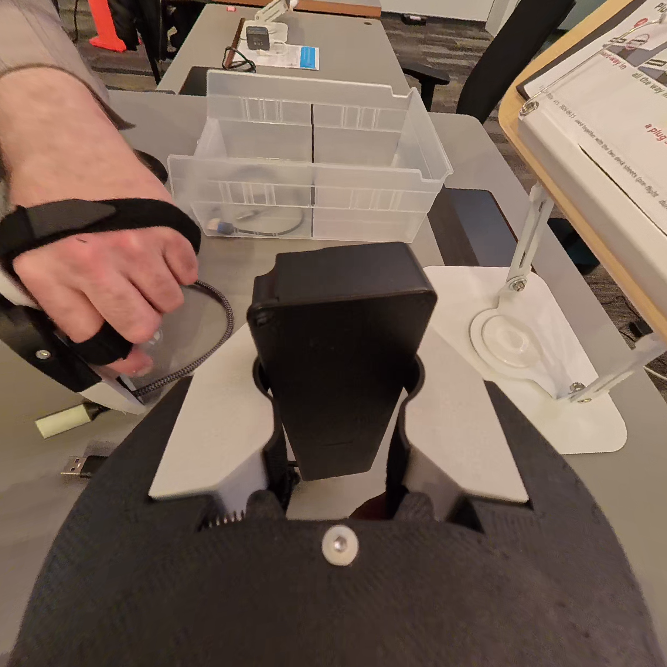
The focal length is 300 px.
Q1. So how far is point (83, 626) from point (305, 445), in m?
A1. Close to 0.081 m.

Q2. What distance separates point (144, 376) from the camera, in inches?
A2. Its depth is about 10.7 in.

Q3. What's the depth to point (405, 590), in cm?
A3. Depth: 4.3 cm.

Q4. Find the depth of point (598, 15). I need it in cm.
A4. Point (598, 15) sits about 22.6 cm away.

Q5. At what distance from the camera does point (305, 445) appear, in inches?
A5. Depth: 4.7 in.

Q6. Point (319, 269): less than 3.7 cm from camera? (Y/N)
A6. N

